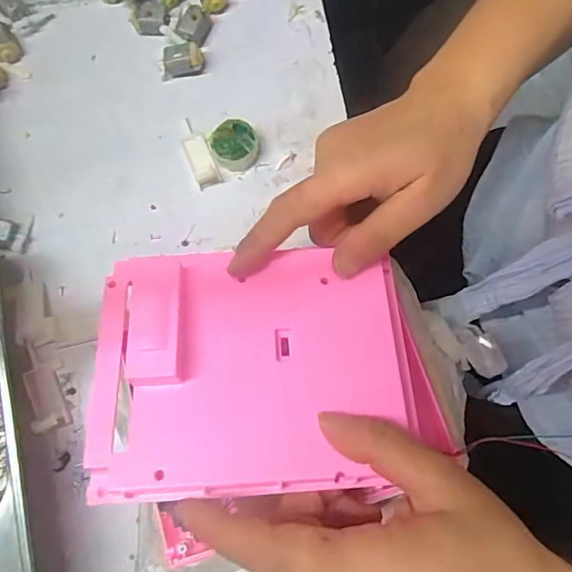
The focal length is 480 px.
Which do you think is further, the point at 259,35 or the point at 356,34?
the point at 356,34

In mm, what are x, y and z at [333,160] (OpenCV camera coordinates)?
(24, -64, 245)

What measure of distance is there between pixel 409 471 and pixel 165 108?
30.3cm

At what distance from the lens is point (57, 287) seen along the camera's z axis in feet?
1.081

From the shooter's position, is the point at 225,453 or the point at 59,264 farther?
the point at 59,264

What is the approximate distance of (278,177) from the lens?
1.153 ft

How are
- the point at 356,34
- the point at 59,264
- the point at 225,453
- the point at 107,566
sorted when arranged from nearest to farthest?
the point at 225,453
the point at 107,566
the point at 59,264
the point at 356,34

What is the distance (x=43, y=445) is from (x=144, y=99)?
0.254m

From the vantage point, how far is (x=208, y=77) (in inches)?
14.56

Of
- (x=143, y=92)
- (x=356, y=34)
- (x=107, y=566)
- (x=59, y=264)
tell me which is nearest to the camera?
(x=107, y=566)

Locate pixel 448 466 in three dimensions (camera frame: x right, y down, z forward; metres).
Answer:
(0.069, 0.077, 0.206)

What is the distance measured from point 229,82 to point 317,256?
184 millimetres

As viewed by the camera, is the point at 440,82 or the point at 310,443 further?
the point at 440,82

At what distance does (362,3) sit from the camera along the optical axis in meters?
0.930

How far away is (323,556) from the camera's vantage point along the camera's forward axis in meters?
0.176

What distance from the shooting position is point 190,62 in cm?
36.0

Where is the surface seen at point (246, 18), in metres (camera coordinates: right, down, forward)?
(-0.031, -0.212, 0.383)

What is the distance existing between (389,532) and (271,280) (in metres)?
0.131

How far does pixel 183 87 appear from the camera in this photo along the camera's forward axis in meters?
0.368

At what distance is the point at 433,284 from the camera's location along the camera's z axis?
427 mm

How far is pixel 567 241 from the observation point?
235 mm

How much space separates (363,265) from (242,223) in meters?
0.119

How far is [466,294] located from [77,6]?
0.374 meters
